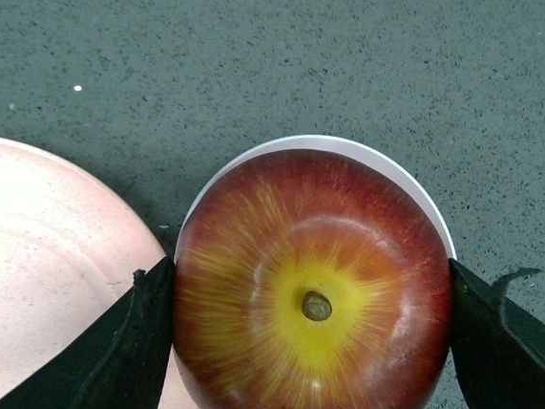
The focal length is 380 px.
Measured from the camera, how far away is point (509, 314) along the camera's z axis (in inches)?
3.00

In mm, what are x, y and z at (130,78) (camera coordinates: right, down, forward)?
(-80, -70, 212)

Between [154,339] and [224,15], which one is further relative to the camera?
[224,15]

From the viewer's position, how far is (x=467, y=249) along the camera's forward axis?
0.22m

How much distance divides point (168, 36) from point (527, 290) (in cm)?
25.5

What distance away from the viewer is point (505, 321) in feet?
0.24

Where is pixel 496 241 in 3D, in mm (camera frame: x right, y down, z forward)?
(131, 21, 222)

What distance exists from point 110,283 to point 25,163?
0.211 ft

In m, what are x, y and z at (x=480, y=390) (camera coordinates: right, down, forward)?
(0.045, 0.040, 0.082)

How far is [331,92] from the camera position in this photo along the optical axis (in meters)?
0.23

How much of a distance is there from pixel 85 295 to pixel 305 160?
0.437 feet

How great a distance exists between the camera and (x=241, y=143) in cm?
21.2

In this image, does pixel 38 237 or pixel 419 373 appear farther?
pixel 38 237

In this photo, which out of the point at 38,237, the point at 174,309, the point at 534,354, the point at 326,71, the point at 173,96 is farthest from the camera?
the point at 326,71

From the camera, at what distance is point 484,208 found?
22.6 cm

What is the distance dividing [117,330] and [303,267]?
3.9 centimetres

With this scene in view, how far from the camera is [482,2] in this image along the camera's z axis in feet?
0.89

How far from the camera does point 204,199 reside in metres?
0.10

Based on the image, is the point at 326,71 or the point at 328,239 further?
the point at 326,71

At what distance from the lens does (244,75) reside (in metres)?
0.22

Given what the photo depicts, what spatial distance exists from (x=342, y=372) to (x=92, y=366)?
49 mm

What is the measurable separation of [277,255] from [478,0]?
28.4 centimetres

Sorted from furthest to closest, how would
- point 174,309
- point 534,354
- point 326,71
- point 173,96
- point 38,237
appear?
point 326,71 → point 173,96 → point 38,237 → point 174,309 → point 534,354
